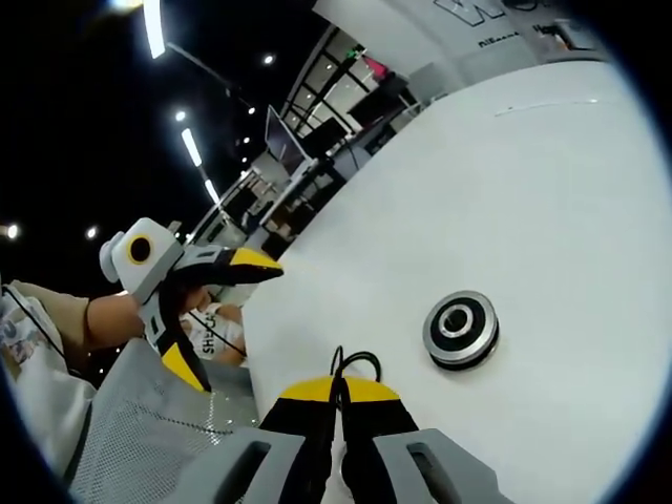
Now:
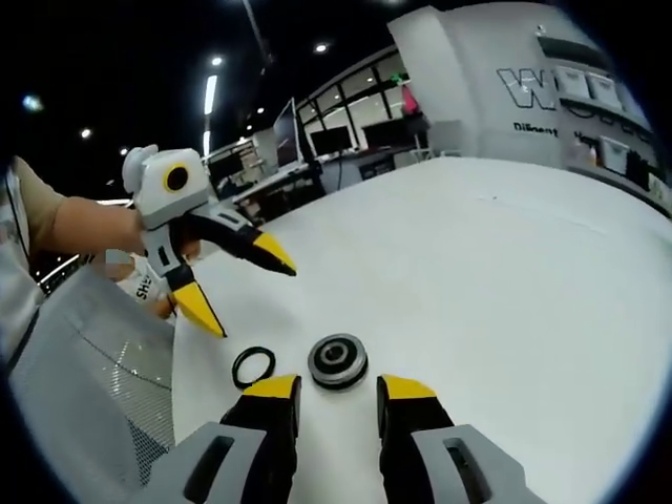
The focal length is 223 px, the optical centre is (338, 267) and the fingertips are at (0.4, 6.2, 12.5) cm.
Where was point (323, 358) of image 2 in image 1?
[443, 330]
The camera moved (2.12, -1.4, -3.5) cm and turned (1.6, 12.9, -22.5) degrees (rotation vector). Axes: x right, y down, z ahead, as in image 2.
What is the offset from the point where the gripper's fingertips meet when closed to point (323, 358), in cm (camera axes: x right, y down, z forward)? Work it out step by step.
Same point in image 1: (443, 330)
Lens distortion: too large to triangulate
Depth: about 14.5 cm
Right of the camera: about -1.0 cm
Down from the camera: about 6.3 cm
From the fingertips = (right, down, depth) - fingertips = (-1.0, 6.3, 14.5) - (0.4, 6.2, 12.5) = (-1.4, 0.1, 2.0) cm
Is that point where the fingertips would close? no
